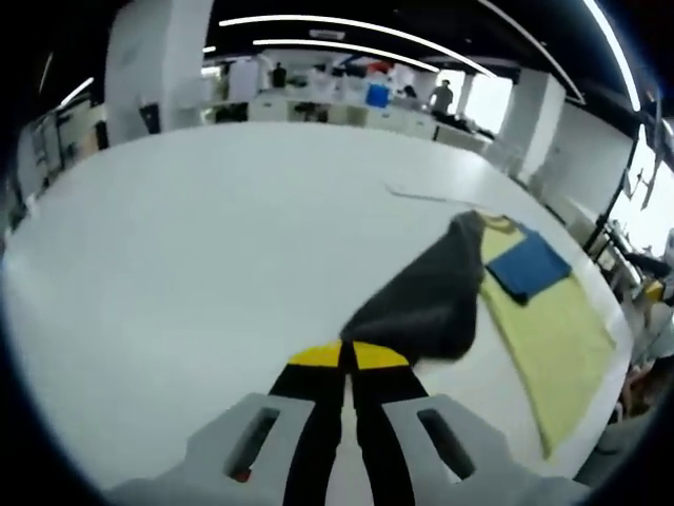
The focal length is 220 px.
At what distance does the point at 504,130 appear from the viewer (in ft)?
10.489

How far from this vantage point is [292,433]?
0.044 metres

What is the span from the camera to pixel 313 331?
0.601ft

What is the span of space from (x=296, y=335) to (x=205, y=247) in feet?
0.520

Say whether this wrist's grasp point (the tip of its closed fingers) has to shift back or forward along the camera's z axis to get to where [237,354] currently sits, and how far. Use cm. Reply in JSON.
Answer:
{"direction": "forward", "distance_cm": 2.9}

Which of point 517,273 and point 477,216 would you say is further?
point 477,216

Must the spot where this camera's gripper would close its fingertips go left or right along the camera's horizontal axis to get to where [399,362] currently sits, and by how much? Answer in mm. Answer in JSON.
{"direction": "right", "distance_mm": 26}

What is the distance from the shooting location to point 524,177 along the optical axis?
2.800 metres

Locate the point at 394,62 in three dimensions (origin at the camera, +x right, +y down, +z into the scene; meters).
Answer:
(1.372, -5.151, 4.572)

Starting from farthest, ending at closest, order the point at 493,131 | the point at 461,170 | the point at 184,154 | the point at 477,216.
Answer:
the point at 493,131, the point at 461,170, the point at 184,154, the point at 477,216

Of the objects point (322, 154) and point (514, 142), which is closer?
point (322, 154)

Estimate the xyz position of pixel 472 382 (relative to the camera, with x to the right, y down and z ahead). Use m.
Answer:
(0.118, 0.125, 0.155)

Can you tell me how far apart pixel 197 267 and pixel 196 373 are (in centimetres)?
12.2

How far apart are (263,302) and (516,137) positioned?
15.820 feet

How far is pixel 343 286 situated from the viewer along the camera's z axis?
0.742 ft

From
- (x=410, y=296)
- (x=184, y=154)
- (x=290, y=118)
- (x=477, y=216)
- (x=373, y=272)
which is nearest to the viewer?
(x=410, y=296)

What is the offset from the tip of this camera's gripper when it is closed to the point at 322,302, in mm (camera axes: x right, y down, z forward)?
(-19, 2, 84)

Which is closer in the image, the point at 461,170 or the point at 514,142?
the point at 461,170

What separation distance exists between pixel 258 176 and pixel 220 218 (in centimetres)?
14.2

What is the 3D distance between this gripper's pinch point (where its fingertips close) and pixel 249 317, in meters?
0.102

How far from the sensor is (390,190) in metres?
0.413

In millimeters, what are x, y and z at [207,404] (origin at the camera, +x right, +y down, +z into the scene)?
(-104, 119, 114)

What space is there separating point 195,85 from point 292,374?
257.4 cm

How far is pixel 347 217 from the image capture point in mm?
321

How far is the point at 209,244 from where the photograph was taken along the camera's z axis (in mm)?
239

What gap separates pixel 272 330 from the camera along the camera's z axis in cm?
17.7

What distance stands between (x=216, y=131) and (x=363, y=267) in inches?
30.45
